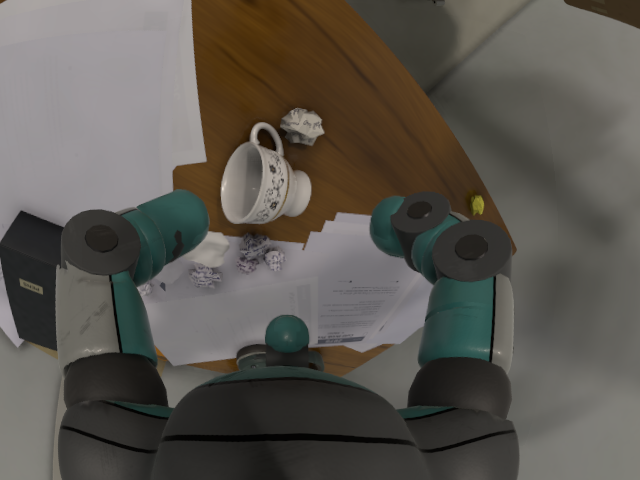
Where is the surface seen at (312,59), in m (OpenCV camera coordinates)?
(-0.007, -0.159, 0.234)

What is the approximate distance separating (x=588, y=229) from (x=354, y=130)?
59.7 centimetres

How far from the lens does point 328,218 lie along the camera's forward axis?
36.5 centimetres

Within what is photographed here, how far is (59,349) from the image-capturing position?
0.045m

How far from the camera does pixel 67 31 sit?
14.7 centimetres

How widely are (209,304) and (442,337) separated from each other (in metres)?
0.409

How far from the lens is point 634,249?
0.387 meters

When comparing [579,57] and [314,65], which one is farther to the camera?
[579,57]

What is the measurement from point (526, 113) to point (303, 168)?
793 mm

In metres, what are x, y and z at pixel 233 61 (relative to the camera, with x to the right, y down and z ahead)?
(-0.073, -0.151, 0.219)

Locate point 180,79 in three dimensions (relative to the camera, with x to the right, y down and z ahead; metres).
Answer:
(-0.119, -0.137, 0.216)

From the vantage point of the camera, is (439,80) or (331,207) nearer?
(331,207)

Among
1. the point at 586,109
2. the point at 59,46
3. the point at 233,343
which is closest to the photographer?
the point at 59,46

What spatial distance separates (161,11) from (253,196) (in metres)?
0.199

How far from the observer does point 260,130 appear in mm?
270

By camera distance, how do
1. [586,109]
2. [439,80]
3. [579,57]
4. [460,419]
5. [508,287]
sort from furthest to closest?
[439,80] > [579,57] > [586,109] > [508,287] > [460,419]

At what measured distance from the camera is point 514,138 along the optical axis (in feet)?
2.313

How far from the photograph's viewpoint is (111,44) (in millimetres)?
173

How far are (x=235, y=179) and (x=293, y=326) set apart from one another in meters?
0.190

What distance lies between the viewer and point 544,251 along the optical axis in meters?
0.553

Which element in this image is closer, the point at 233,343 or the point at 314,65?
the point at 314,65

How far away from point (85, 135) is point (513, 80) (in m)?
1.105

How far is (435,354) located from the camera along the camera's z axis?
6.1 cm
